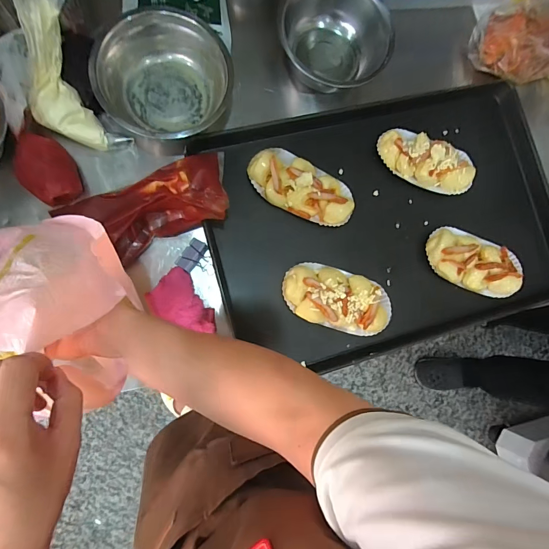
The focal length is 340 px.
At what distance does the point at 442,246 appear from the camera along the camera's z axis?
1.869ft

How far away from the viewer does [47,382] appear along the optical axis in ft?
0.855

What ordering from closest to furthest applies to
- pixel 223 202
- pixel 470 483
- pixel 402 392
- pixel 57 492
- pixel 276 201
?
pixel 470 483 < pixel 57 492 < pixel 223 202 < pixel 276 201 < pixel 402 392

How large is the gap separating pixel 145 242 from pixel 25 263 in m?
0.189

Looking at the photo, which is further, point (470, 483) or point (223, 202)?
point (223, 202)

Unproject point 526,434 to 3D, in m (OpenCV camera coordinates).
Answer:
(0.954, 0.603, 1.299)

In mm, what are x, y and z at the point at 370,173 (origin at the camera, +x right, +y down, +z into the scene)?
(167, -176, 598)

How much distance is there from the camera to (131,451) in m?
1.255

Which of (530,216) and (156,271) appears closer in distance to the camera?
(156,271)

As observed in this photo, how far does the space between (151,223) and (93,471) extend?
117.8 centimetres

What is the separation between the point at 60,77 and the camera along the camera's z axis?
0.510 m

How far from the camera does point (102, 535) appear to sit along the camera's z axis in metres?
1.238

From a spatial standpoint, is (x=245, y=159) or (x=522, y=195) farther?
(x=522, y=195)

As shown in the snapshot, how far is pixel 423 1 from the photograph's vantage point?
2.320ft

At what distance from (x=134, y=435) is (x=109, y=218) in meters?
1.047

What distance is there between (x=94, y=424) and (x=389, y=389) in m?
1.143

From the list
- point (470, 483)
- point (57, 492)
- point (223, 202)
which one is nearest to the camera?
point (470, 483)

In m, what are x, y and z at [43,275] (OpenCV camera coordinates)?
(-0.204, 0.001, 0.304)

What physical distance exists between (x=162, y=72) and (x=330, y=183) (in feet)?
1.095

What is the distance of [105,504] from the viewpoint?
1241 mm

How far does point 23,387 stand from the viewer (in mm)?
216

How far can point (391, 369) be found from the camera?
55.82 inches

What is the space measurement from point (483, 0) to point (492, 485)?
3.085ft
